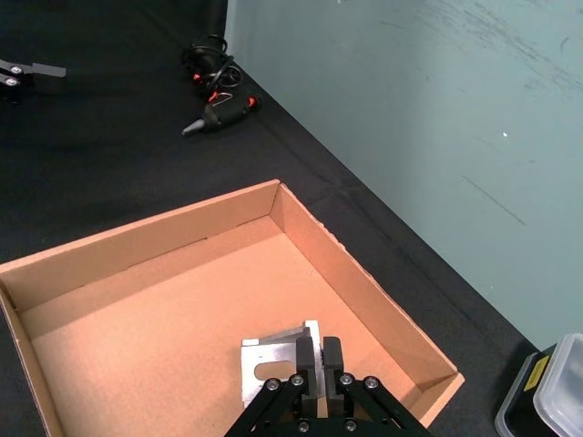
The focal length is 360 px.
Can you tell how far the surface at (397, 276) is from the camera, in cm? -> around 32.5 cm
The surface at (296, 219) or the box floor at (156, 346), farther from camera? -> the surface at (296, 219)
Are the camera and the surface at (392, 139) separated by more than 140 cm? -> nope
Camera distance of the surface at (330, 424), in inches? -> around 4.3 in
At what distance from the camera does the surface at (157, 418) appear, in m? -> around 0.196 m
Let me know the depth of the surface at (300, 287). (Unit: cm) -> around 28.4 cm
